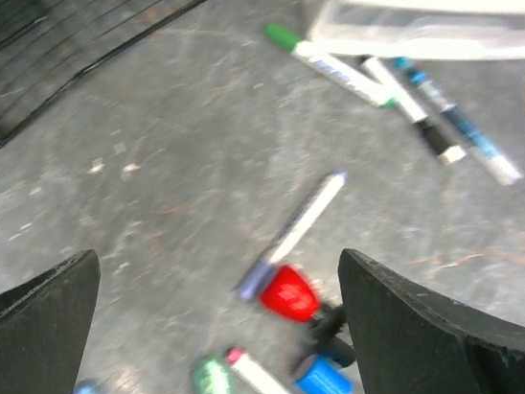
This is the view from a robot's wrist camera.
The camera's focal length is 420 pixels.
Which way should the white-and-black marker at 449,153 slide to reach the farther side edge of the photo, left or right?
(1) left
(2) right
(1)
Turning the picture a quarter turn clockwise, is the white-and-black marker at 449,153 then below or above the green-tipped marker at 303,49?
(1) below
(2) above
(1)
